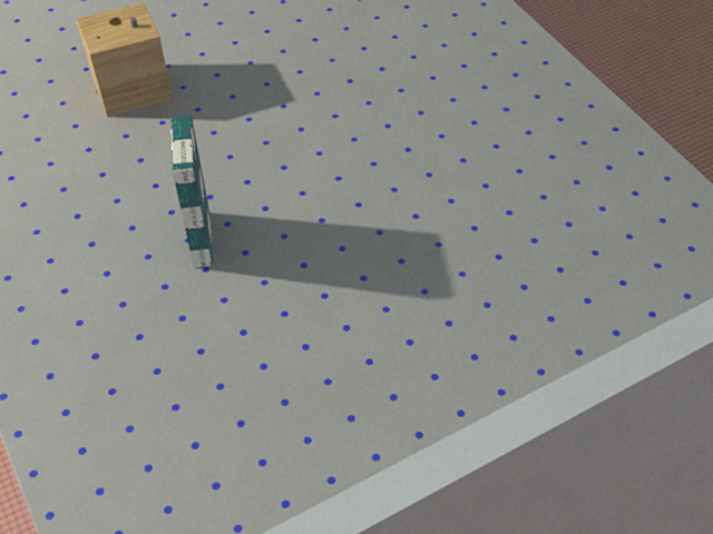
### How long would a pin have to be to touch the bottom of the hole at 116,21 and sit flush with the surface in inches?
0.3

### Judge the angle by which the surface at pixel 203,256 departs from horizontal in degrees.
90

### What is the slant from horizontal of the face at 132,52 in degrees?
90

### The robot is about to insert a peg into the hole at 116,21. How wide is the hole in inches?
0.5

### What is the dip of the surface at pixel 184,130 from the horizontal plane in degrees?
0

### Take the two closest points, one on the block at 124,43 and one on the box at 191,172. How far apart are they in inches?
6.1

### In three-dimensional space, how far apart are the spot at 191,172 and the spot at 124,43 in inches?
8.8

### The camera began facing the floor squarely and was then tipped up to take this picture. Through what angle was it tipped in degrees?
38

